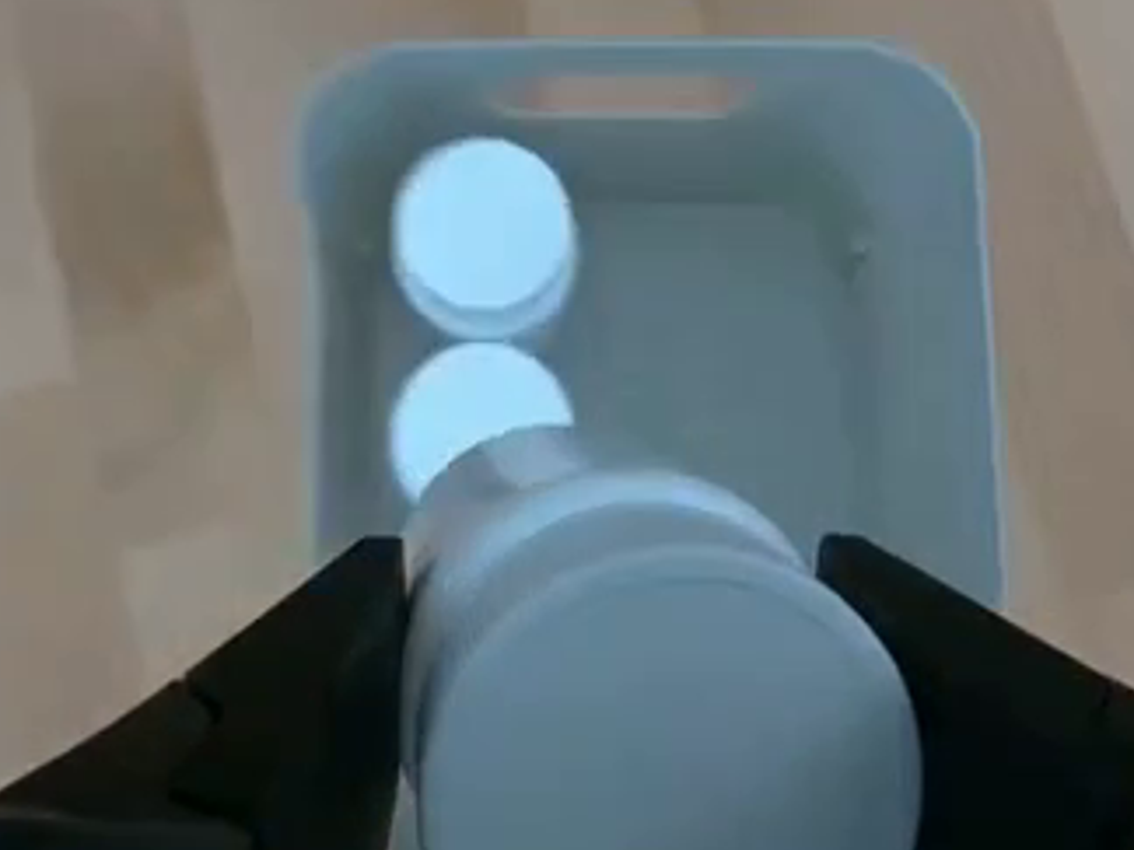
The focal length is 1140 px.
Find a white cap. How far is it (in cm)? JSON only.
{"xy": [484, 211], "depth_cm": 24.2}
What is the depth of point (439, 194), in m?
0.24
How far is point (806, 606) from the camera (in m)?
0.08
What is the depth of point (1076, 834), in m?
0.06
